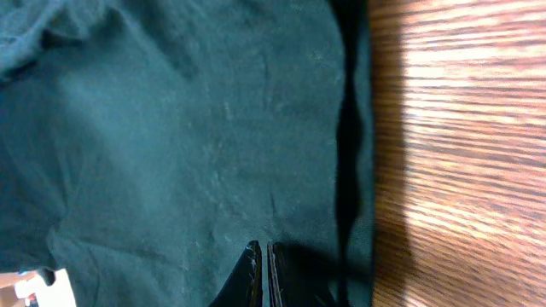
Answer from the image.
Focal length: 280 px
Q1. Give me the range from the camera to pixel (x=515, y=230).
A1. about 66 mm

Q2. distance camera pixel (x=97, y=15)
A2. about 149 mm

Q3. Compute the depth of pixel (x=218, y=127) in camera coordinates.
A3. about 123 mm

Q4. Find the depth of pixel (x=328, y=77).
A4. about 90 mm

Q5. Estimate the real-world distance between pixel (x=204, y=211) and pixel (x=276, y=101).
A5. about 69 mm

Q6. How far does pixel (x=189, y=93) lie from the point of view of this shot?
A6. about 131 mm

